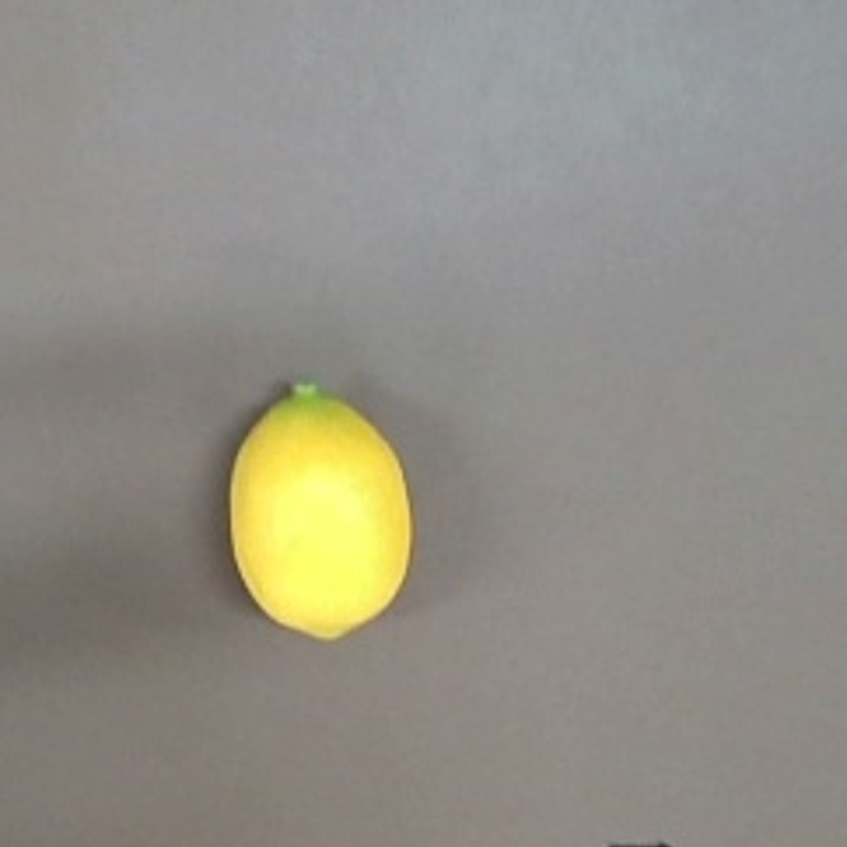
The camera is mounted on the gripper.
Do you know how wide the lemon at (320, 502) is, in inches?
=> It's about 2.4 in across.
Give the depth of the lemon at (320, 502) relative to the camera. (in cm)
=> Depth: 45.7 cm.
